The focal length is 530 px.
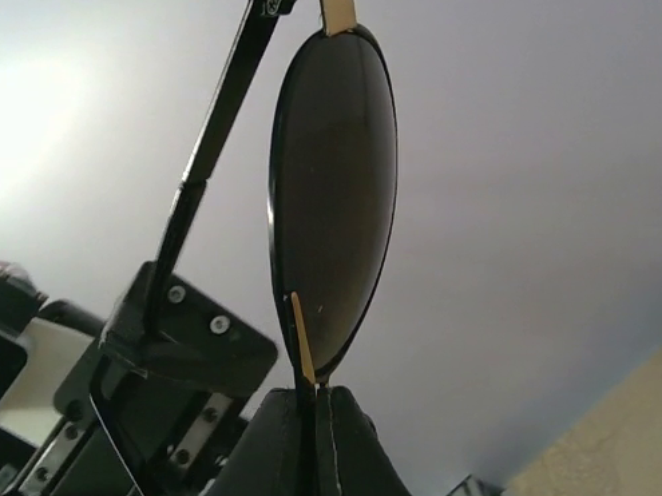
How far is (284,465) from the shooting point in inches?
2.56

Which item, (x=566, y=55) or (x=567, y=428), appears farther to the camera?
(x=567, y=428)

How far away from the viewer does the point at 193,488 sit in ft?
0.703

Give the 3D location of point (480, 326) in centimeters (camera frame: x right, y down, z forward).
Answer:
(18.5, 9.7, 66.0)

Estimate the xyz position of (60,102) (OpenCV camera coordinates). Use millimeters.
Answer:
(-317, -171, 592)

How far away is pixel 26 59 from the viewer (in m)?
0.580

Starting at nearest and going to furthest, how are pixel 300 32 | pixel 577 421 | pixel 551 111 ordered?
1. pixel 300 32
2. pixel 551 111
3. pixel 577 421

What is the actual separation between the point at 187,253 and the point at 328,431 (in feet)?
1.952

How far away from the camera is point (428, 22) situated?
569 millimetres

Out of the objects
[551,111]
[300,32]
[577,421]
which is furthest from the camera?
[577,421]

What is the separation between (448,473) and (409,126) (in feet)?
1.519

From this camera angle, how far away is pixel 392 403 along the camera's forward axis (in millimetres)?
688

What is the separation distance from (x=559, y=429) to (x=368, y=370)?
0.239m

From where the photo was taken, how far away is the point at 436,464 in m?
0.713

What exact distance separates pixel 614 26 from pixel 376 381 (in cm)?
49.4

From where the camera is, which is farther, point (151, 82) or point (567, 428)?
point (567, 428)

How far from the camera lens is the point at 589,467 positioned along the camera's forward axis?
22.61 inches

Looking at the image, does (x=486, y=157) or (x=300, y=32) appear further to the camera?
(x=486, y=157)

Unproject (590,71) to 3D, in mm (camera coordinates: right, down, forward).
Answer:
(287, -195, 584)

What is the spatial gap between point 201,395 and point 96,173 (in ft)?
1.574

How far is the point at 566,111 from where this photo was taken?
1.949 ft

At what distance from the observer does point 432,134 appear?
0.600 metres

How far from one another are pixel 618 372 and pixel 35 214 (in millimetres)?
731
